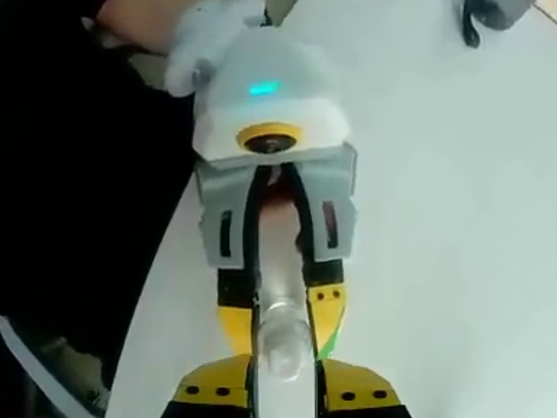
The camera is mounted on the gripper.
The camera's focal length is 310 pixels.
Not the pixel distance, the real one: how far is the bottle at (283, 341) from pixel (502, 153), in inches? -> 11 inches.
Not the pixel distance, the real one: how far is pixel (240, 225) from pixel (338, 306), in inches? -> 3 inches.
Not the pixel distance, the real one: how far is pixel (372, 410) from pixel (396, 275), in inches? -> 7 inches.
Not the pixel distance, the real one: how far is pixel (328, 144) from pixel (520, 161), in inches? -> 10 inches.
